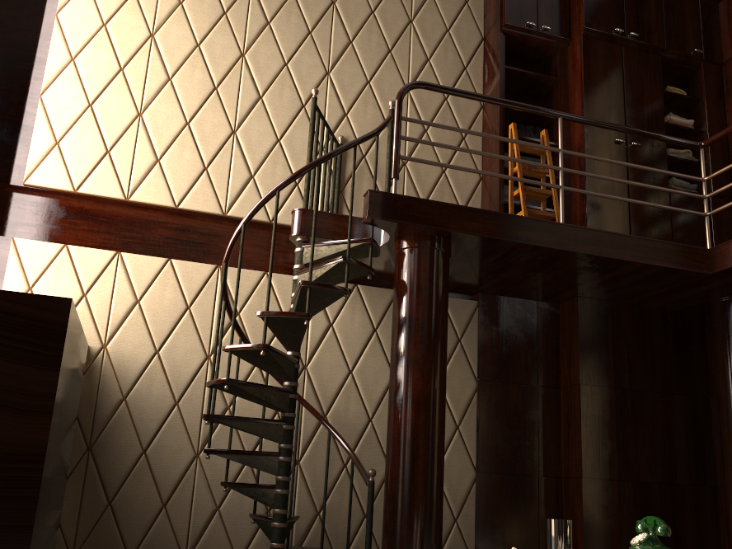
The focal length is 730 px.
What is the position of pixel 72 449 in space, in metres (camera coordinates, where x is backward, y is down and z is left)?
(-4.09, 0.98, 1.65)

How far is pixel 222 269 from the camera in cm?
404

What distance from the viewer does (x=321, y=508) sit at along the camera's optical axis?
174 inches

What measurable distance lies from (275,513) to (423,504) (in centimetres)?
77

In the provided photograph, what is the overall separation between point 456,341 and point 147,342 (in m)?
2.01

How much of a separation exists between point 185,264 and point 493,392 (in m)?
2.20

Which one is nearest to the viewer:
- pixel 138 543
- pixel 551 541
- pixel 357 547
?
pixel 551 541

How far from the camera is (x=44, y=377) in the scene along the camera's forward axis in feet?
9.93

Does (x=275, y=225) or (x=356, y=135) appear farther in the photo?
(x=356, y=135)

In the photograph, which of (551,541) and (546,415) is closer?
(551,541)

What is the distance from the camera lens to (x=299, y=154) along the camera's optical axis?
4.98m

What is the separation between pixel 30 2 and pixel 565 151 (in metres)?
3.52

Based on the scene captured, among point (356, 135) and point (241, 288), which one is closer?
point (241, 288)

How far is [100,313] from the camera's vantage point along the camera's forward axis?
14.2 ft

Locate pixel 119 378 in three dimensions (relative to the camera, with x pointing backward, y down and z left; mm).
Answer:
(-4264, 610, 1443)

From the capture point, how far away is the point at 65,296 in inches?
169

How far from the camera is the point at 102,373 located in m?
4.24

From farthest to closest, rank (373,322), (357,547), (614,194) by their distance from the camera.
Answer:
(614,194) → (373,322) → (357,547)

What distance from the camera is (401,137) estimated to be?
161 inches

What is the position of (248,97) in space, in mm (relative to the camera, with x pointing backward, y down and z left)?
(-4976, -1197, 796)

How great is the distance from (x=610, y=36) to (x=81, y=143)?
3830 millimetres

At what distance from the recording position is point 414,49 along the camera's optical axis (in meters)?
5.48

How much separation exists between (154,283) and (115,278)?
9.0 inches
